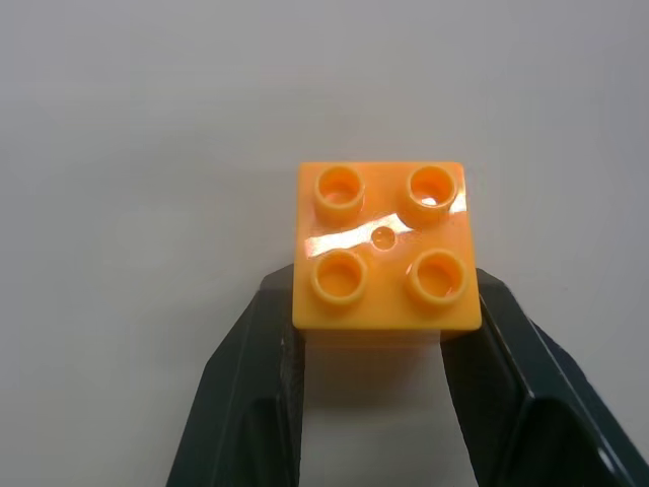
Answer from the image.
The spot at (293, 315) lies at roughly 72 mm from the camera.
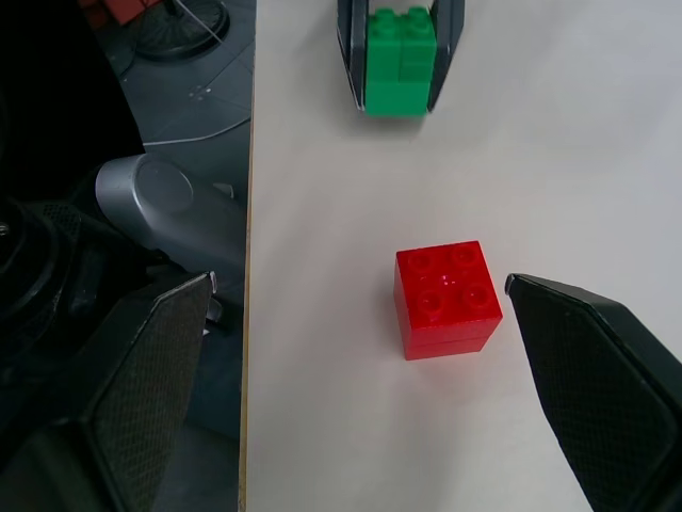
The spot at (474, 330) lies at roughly 142 mm from the camera.
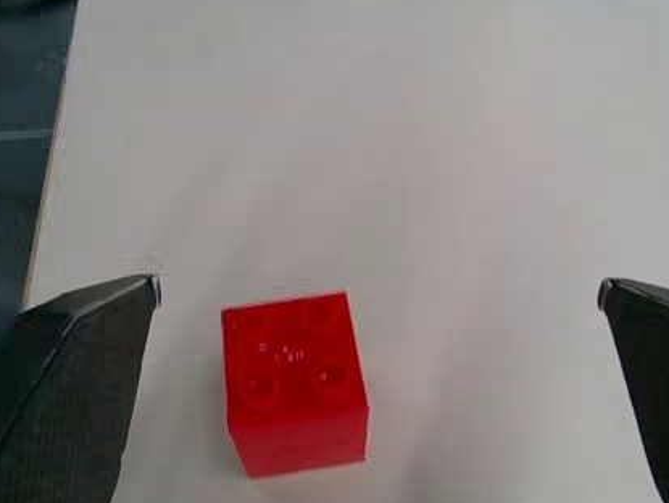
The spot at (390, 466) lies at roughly 166 mm from the camera.
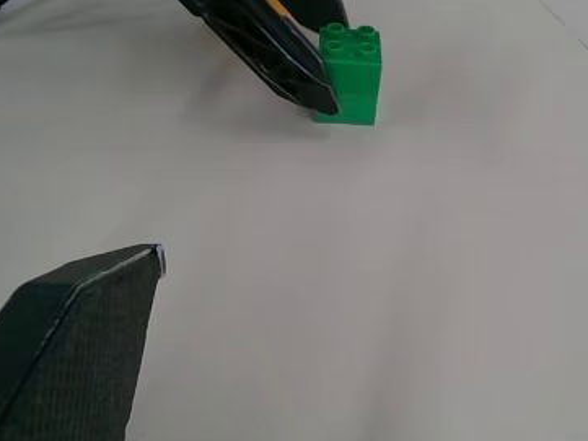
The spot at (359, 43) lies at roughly 293 mm from the camera.
